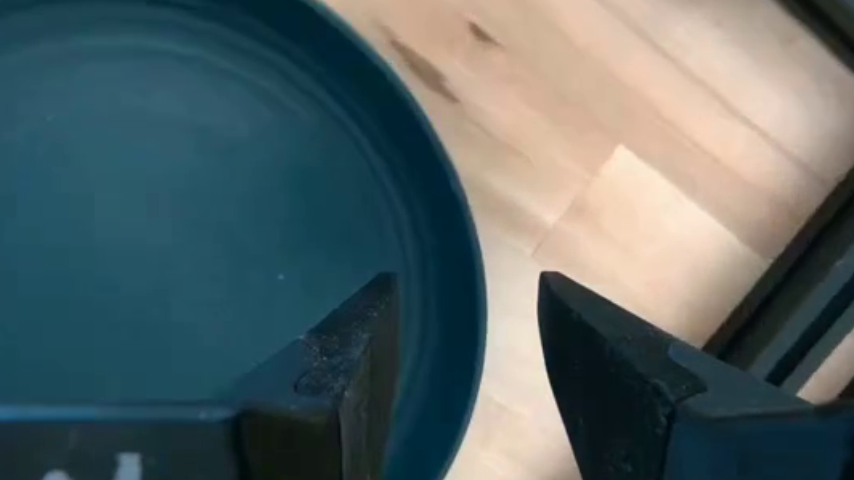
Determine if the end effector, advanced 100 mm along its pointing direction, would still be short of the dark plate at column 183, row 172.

No

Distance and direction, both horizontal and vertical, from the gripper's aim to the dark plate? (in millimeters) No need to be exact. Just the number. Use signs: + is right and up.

-82, +10

